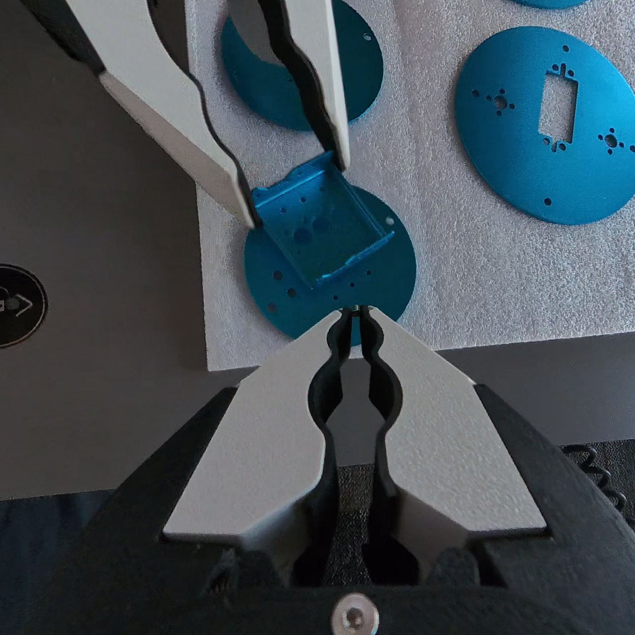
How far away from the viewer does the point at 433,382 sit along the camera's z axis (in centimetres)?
9.3

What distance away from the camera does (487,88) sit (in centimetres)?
21.4

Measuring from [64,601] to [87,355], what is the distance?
0.132 metres

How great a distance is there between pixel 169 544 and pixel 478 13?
0.288m

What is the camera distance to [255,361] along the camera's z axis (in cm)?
17.5

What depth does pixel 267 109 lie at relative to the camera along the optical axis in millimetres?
199

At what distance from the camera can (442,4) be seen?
22.4 centimetres

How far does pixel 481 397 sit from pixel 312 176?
4.83 inches

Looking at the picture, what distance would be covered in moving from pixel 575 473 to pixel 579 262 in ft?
0.566

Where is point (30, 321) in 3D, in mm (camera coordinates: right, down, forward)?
(-114, 3, 175)

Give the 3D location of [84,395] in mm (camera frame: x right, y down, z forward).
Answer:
(-92, 33, 170)

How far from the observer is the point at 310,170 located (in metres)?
0.168

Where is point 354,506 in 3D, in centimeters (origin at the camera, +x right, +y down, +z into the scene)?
(8.7, 41.7, 83.0)

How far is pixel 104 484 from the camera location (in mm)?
163

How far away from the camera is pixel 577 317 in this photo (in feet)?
0.631

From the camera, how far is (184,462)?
78 millimetres

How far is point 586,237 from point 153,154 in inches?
8.73
